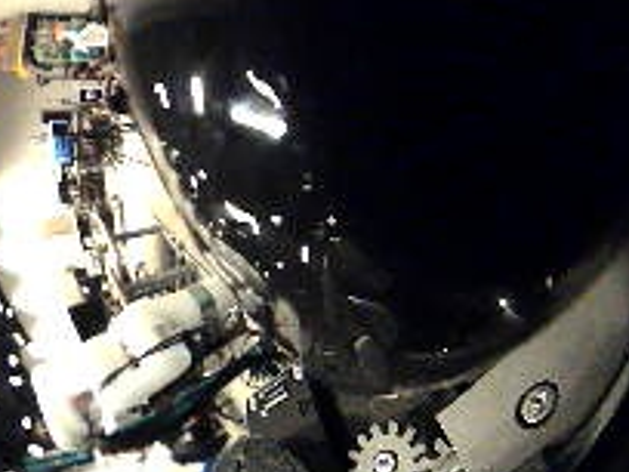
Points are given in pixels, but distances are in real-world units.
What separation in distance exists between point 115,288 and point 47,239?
3.659 meters

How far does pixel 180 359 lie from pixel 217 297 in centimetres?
16.9

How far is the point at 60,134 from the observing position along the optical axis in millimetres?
1973

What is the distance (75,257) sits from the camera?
3262mm

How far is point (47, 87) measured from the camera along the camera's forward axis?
62.79 inches

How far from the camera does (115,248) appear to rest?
1.778m

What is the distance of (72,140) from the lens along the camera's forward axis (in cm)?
217.9

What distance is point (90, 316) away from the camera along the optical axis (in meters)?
1.420

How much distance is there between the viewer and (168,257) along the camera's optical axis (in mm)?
2380

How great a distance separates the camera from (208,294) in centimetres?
48.9

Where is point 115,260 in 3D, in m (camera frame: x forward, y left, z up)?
(1.673, 1.809, -0.324)

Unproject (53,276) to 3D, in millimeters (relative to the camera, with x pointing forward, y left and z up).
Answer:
(2927, 5266, -1229)

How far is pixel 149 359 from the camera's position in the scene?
0.320 metres

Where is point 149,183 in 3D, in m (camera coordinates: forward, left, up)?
(2.360, 2.039, 0.603)

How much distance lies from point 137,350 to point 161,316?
3.26 inches

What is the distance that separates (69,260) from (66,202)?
53.89 inches
